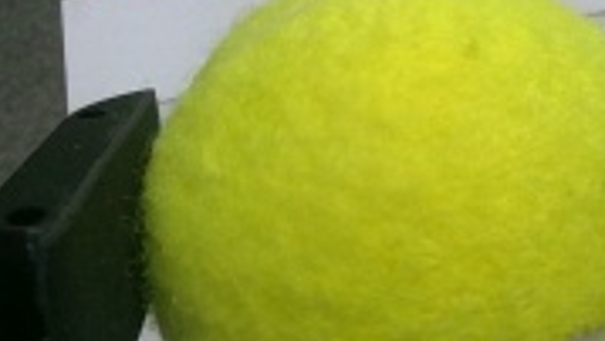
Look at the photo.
[request] Let me check the distance from the point at (545, 329) to the yellow tennis ball at (410, 234). Give it in inches.
[reply] 0.7 inches
[request] Distance of the yellow tennis ball at (410, 234) from the lens, in inches?
[reply] 3.0 inches
[request] What depth does the camera see the point at (1, 69) at, in inches?
[reply] 45.9 inches
[request] What's the range from the camera to the point at (545, 329), in inches?
[reply] 3.0 inches
[request] At what distance from the camera does the point at (316, 217) appear, in inches?
[reply] 3.1 inches
[request] Out of the point at (576, 308) and the point at (99, 11), which is closer in?
[reply] the point at (576, 308)
[request] I'd like the distance from the camera to the point at (76, 221). Give it in inches.
[reply] 3.2 inches
